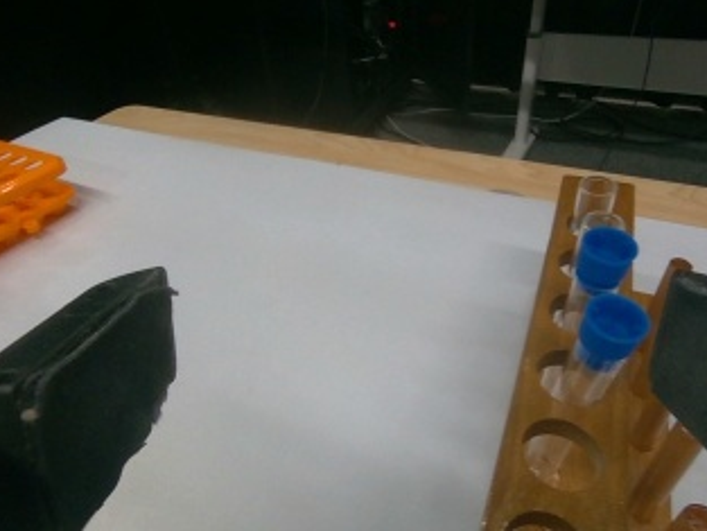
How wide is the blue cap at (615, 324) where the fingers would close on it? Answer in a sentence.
The real width of the blue cap at (615, 324) is roughly 2.1cm.
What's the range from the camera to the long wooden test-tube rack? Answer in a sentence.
The long wooden test-tube rack lies at roughly 14.1cm from the camera.
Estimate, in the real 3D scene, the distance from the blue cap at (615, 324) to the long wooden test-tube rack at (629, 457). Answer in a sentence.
The straight-line distance between the blue cap at (615, 324) and the long wooden test-tube rack at (629, 457) is 4.0cm.
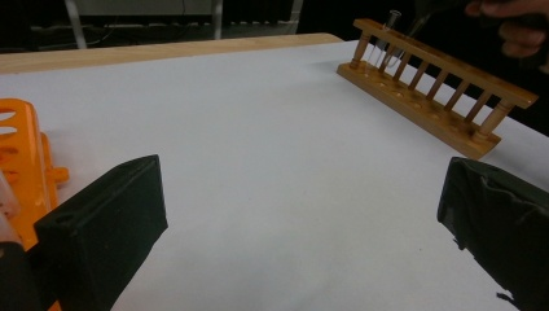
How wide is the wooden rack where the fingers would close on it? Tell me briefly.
The real width of the wooden rack is roughly 8.9cm.
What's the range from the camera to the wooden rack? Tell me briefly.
The wooden rack lies at roughly 35.0cm from the camera.
